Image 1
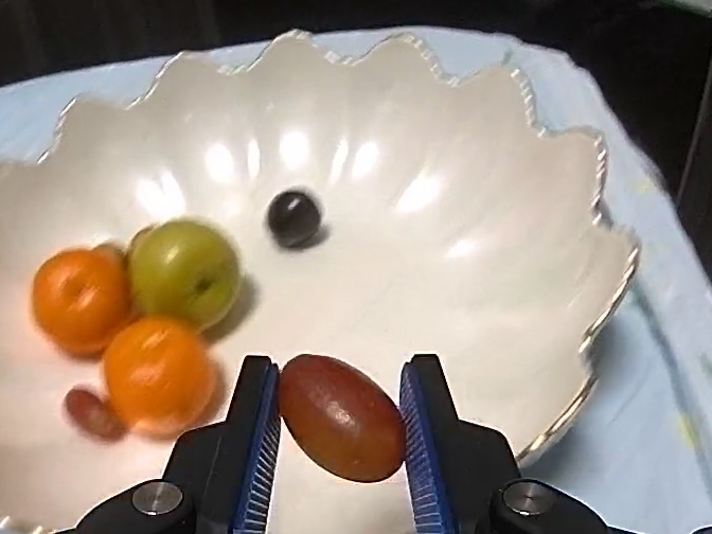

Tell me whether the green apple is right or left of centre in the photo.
left
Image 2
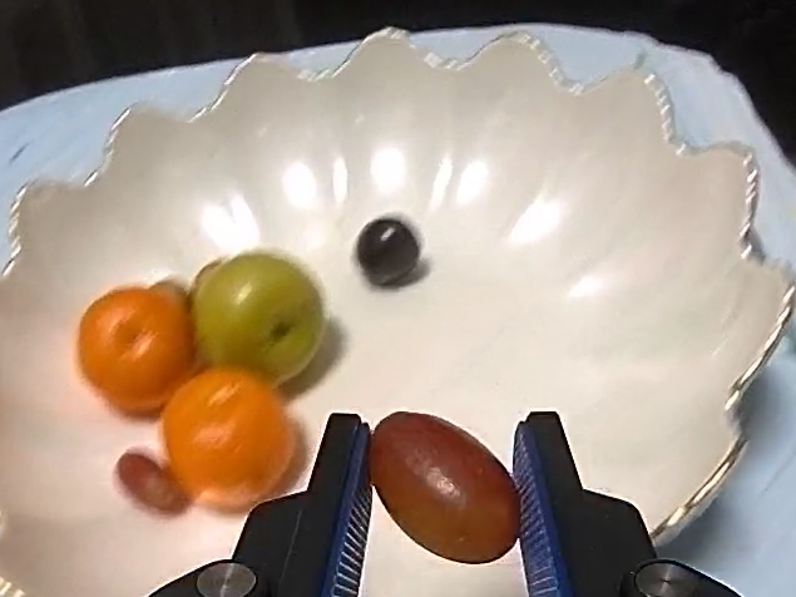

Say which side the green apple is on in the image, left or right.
left
